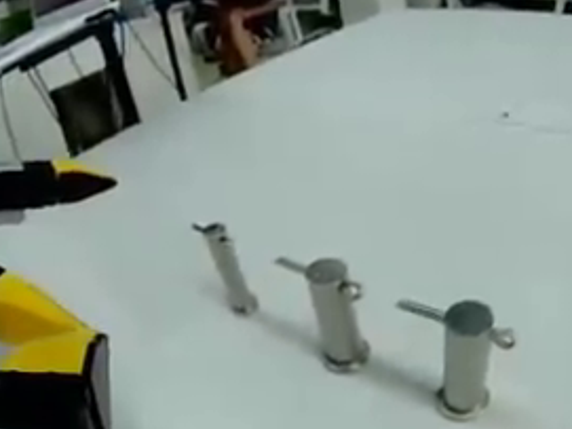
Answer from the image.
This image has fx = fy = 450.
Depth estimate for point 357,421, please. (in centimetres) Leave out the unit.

19.9

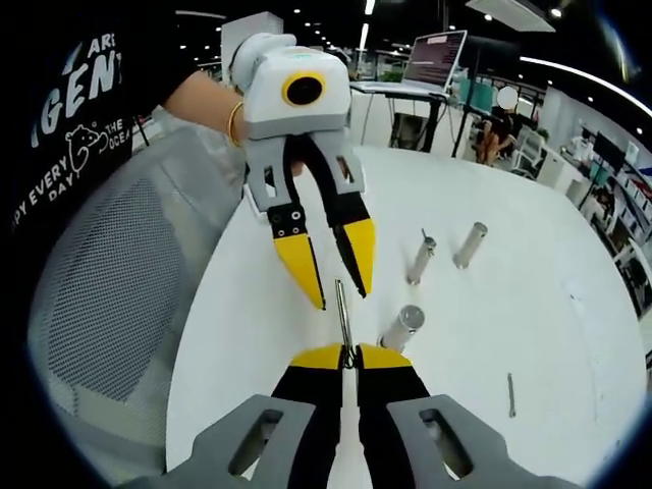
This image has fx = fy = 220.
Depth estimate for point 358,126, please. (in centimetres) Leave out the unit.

182.0

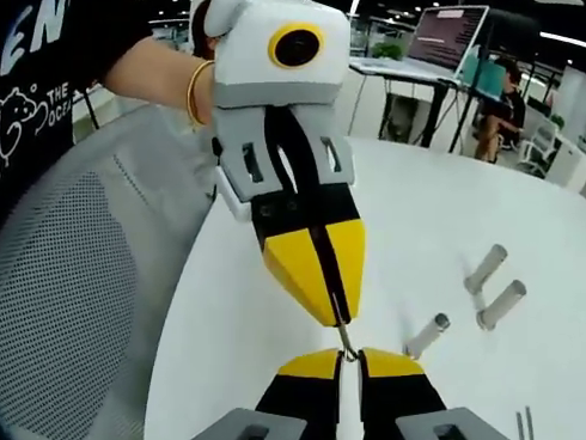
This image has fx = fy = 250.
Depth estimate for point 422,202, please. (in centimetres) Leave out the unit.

35.2

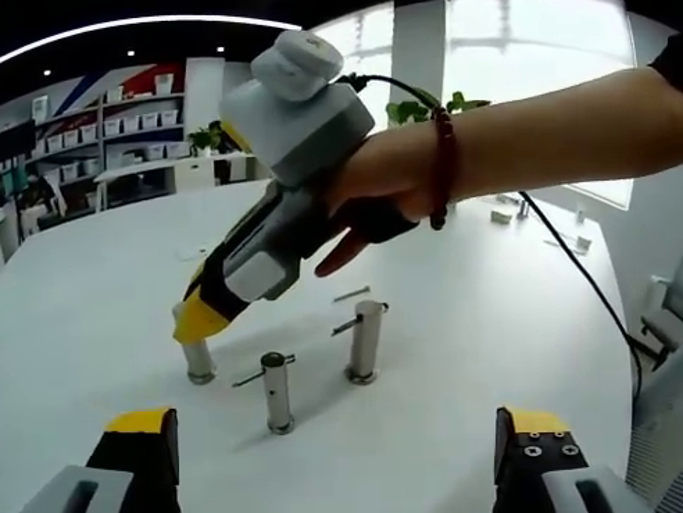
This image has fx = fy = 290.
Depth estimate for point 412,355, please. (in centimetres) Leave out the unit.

24.7

